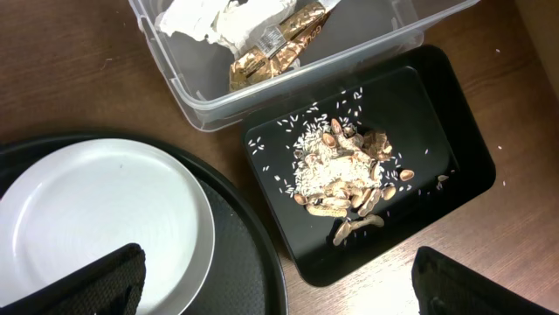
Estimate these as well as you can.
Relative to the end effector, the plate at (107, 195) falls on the left.
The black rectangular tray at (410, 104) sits 335 millimeters from the gripper's fingertips.
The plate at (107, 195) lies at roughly 274 millimeters from the camera.
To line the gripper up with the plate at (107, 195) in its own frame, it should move 165 millimeters left and 77 millimeters down.
